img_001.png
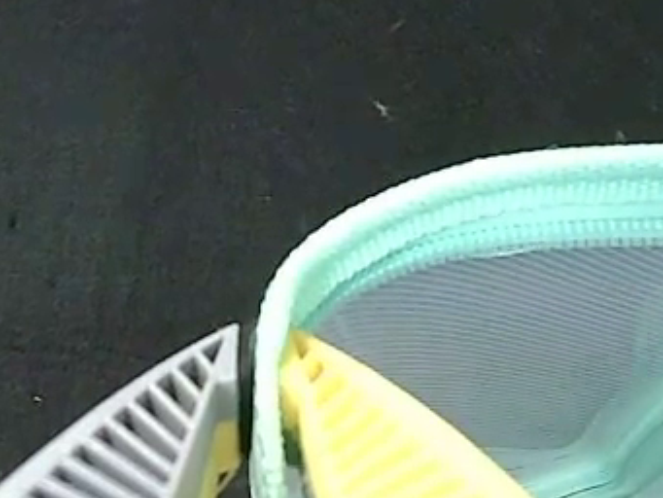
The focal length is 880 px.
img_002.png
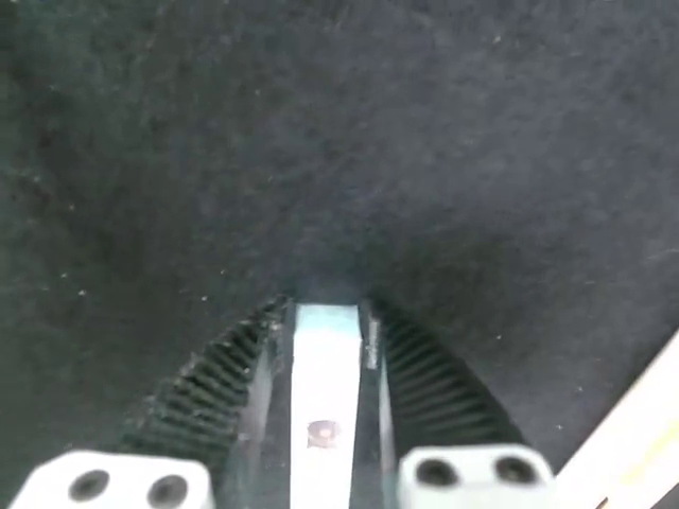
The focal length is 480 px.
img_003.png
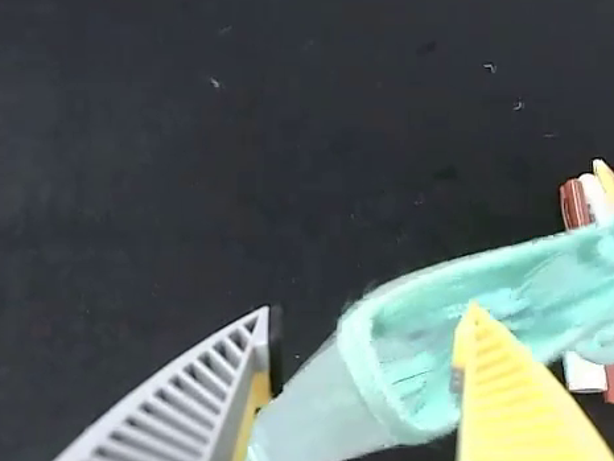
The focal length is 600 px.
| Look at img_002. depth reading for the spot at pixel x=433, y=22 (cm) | 9 |
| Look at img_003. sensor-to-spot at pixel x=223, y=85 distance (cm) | 37 |
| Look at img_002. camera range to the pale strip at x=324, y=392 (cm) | 13 |
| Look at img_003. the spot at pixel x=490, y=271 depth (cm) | 14 |
